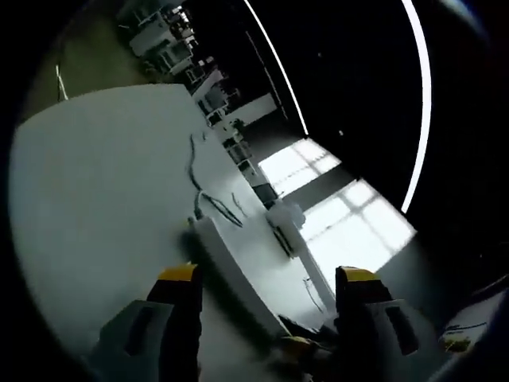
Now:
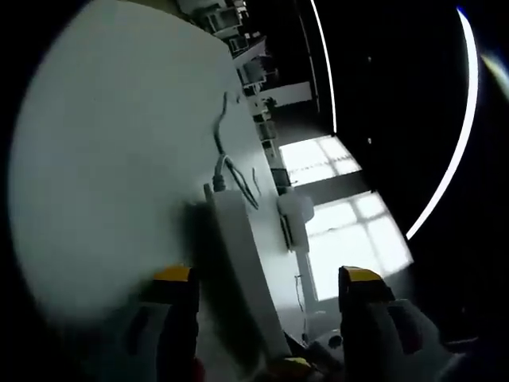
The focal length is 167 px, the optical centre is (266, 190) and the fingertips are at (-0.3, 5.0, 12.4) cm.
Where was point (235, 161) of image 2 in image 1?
[212, 192]
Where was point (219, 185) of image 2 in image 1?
[200, 216]
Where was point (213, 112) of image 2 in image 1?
[184, 155]
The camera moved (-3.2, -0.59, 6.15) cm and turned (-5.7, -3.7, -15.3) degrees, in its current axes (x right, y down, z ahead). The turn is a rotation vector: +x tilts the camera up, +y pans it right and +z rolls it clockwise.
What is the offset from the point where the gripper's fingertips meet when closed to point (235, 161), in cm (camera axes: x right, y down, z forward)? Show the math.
Same point in image 1: (212, 192)
Lens distortion: small
Without the rotation = (212, 192) rotated by (5.7, 3.7, 15.3) degrees = (227, 163)
Parallax in x = 227 - 235 = -8 px, too small to triangulate
Estimated depth ~ 34.2 cm
Right of the camera ~ -6.5 cm
Down from the camera ~ -6.1 cm
From the fingertips = (right, down, depth) - fingertips = (-6.5, -6.1, 34.2) - (-0.3, 5.0, 12.4) = (-6.2, -11.1, 21.8) cm
Is that point where the fingertips would close? no
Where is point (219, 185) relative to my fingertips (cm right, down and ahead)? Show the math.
Same point in image 1: (200, 216)
Lens distortion: small
Without the rotation = (200, 216) rotated by (5.7, 3.7, 15.3) degrees = (210, 183)
Parallax in x = 210 - 219 = -9 px, too small to triangulate
Estimated depth ~ 14.7 cm
Right of the camera = (x - centre x) * depth / focal length = (219 - 266) * 14.7 / 167 = -4.1 cm
Down from the camera = (y - centre y) * depth / focal length = (185 - 190) * 14.7 / 167 = -0.4 cm
From the fingertips = (right, down, depth) - fingertips = (-4.1, -0.4, 14.7) - (-0.3, 5.0, 12.4) = (-3.8, -5.4, 2.3) cm
Is that point where the fingertips would close? no
